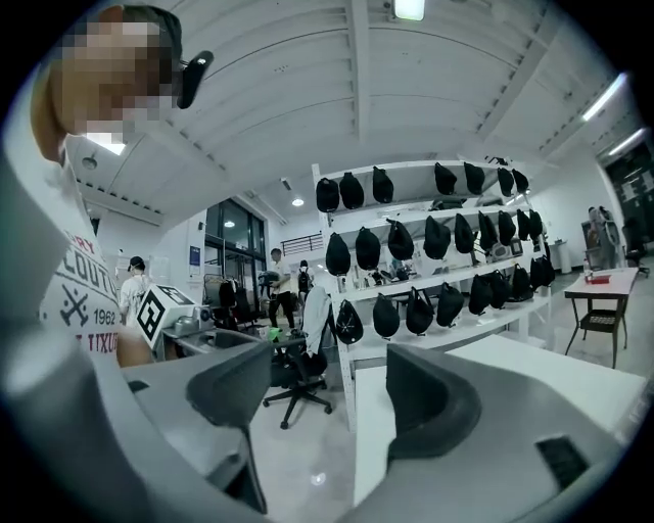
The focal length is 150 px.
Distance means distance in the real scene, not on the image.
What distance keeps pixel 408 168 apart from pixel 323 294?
1.26 metres

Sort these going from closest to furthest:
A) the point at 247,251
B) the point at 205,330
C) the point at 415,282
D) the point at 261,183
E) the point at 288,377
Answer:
1. the point at 205,330
2. the point at 415,282
3. the point at 288,377
4. the point at 261,183
5. the point at 247,251

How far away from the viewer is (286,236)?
683.8cm

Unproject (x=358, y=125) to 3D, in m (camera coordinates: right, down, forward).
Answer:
(0.343, -1.549, 1.313)

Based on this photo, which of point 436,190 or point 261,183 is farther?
point 261,183

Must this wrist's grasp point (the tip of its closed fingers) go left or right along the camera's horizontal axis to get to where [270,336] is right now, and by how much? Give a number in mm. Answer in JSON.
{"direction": "left", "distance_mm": 547}

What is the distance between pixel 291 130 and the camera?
1.41 meters

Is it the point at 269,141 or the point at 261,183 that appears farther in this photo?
the point at 261,183

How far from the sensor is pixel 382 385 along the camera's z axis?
1.227ft

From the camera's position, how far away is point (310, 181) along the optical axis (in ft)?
15.55

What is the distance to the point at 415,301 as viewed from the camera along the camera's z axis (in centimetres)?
79.5

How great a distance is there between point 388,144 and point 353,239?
1591 millimetres

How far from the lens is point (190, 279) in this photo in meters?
2.70

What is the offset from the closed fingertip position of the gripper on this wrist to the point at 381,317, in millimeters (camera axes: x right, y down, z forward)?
(299, 212, 667)

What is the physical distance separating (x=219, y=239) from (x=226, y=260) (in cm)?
68.4

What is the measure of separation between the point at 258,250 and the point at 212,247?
7.258ft

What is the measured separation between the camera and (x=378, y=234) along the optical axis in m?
1.02

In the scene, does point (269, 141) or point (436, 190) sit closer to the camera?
point (436, 190)

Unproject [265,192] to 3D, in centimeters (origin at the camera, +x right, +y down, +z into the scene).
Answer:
(-216.3, -263.7, 491.9)

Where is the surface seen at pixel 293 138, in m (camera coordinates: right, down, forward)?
(-0.397, -1.561, 1.529)

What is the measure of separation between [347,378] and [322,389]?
0.80 metres

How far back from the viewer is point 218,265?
152.78 inches

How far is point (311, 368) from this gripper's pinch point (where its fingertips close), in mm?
1372

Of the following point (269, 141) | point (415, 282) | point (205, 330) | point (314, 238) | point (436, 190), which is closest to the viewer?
point (205, 330)

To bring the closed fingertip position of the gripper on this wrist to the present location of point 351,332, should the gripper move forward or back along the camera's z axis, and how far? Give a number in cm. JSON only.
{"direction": "forward", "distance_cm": 71.9}

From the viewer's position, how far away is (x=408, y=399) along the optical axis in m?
0.06

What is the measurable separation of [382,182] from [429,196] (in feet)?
3.06
